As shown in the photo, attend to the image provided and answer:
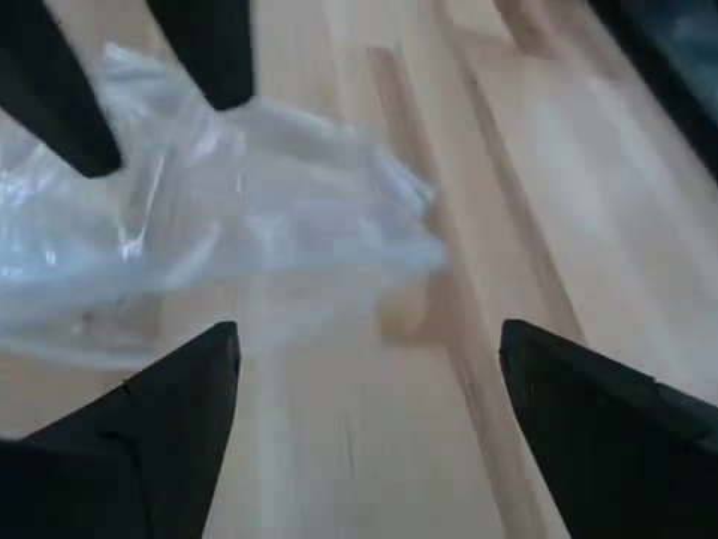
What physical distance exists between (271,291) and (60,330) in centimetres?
6.7

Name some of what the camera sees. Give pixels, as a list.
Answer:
- clear plastic bag (186, 225)

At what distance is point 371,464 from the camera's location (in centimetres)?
14.8

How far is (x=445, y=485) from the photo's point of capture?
15.1cm

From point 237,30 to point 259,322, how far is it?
96 mm

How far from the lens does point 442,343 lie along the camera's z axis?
0.179m

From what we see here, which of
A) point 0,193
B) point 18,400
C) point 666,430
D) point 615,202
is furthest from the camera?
point 615,202

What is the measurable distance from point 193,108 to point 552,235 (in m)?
0.173

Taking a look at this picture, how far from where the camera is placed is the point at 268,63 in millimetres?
244

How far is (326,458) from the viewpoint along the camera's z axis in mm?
145

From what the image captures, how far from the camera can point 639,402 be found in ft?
0.245

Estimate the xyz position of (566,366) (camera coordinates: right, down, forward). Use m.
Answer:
(0.036, 0.017, 0.087)

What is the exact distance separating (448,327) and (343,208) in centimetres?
6.4

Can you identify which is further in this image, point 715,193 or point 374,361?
point 715,193

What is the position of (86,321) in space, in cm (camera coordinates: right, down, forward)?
(-8.4, 1.6, 14.6)

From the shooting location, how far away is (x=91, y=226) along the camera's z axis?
0.539 ft

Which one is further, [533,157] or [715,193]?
[715,193]

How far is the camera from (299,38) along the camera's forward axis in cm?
26.4
